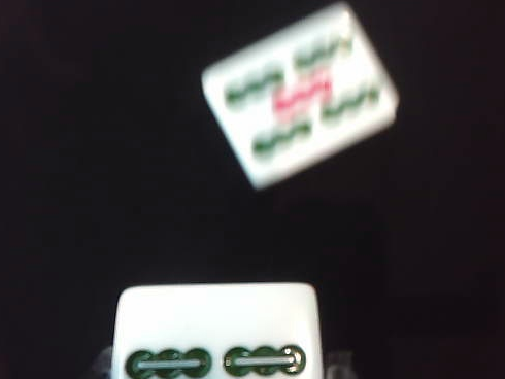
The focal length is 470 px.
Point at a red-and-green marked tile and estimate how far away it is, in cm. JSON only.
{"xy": [300, 96], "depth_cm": 12.6}
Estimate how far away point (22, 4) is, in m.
0.14
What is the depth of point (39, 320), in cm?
14.3
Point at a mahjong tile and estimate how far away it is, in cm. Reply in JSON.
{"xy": [215, 354], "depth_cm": 9.5}
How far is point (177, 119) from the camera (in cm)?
14.5
